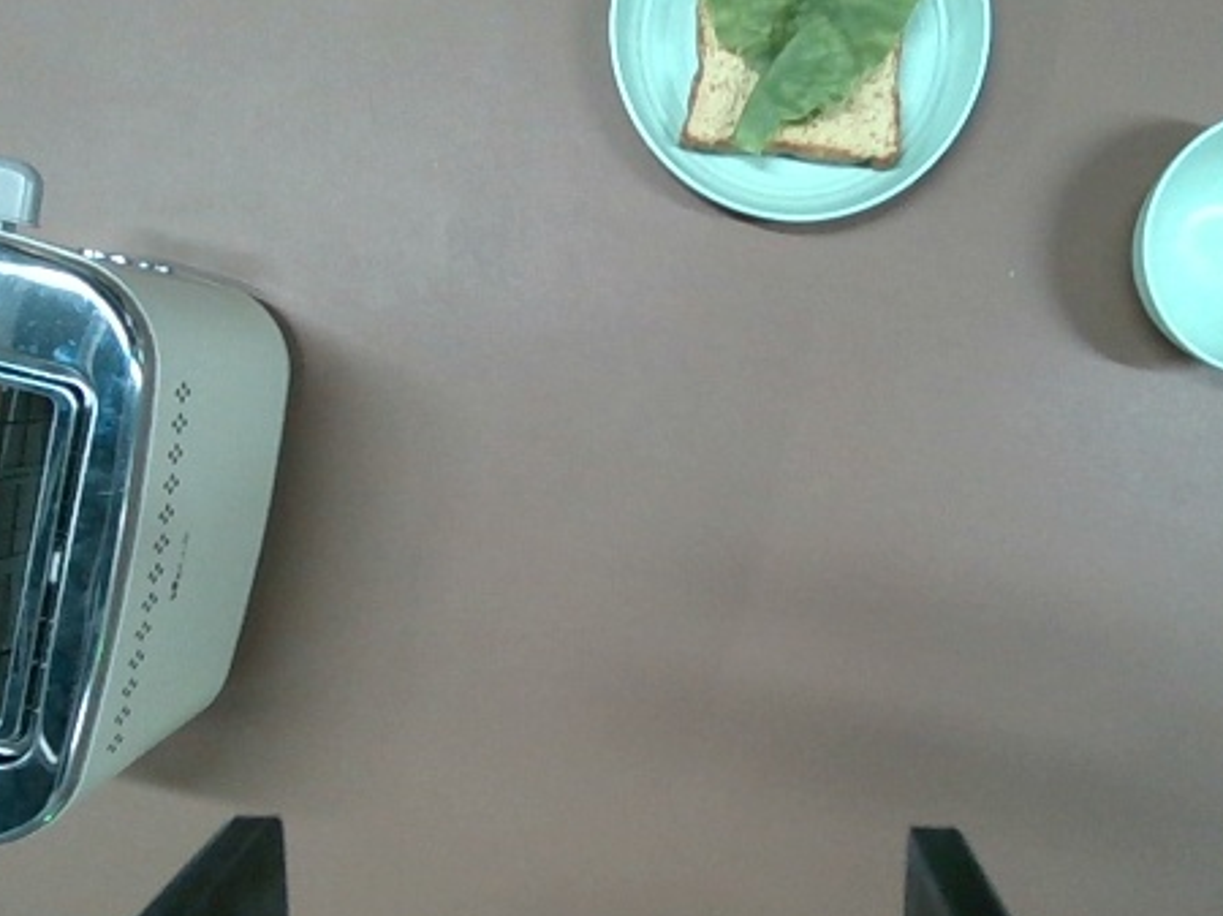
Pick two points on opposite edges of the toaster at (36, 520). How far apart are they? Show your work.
Physical size ≈ 28.3 cm
Endpoints: (36, 172), (36, 827)
Apparent size = 827 - 172 = 655 px
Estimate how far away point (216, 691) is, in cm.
58.2
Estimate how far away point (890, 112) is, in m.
0.556
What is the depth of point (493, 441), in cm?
59.4
